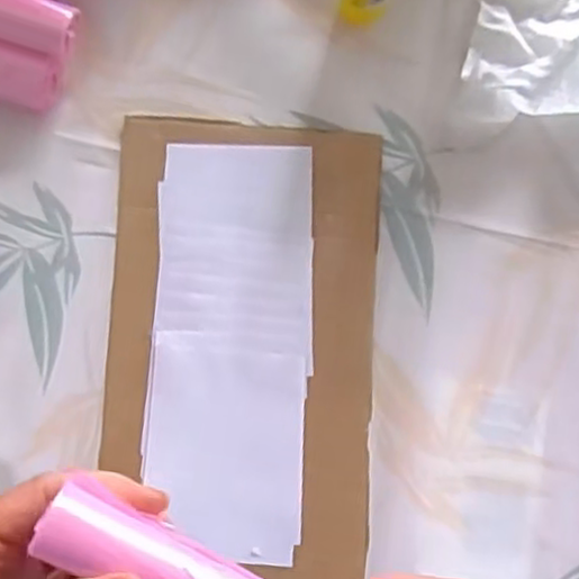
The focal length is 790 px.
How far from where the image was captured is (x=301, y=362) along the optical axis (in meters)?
0.417

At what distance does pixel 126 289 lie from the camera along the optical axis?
421 millimetres

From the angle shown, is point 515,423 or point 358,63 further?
point 358,63

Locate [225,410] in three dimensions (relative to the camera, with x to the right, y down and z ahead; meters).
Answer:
(-0.034, 0.064, 0.407)

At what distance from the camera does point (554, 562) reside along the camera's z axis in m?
0.398

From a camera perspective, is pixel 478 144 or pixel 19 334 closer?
pixel 19 334

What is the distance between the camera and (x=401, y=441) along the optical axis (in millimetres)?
411

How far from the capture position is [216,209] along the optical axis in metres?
0.434

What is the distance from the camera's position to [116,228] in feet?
1.413

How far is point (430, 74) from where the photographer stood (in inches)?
18.20

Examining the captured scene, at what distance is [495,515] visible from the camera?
1.323 ft

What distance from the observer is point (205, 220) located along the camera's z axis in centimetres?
43.2

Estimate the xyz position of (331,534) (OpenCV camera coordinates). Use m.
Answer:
(0.021, 0.126, 0.397)

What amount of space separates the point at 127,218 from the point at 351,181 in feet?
0.401

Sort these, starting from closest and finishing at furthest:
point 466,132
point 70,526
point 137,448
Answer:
point 70,526 → point 137,448 → point 466,132

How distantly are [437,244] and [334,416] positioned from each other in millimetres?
110

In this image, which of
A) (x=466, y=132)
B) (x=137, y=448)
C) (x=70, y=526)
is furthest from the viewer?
(x=466, y=132)

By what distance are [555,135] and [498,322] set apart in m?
0.111

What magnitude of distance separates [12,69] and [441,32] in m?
0.235

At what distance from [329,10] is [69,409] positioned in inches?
10.39

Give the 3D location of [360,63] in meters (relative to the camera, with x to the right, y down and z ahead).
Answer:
(0.039, -0.124, 0.462)

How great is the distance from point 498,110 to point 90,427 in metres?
0.280

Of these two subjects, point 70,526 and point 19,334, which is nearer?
point 70,526
